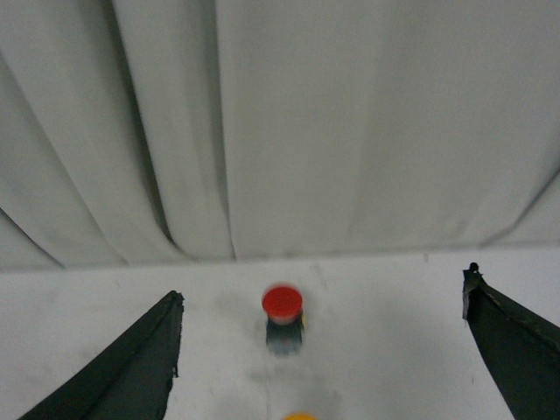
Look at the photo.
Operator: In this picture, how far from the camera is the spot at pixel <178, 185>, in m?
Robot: 0.334
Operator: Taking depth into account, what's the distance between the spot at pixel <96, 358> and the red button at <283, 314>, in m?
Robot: 0.249
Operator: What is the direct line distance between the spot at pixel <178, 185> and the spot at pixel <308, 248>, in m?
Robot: 0.180
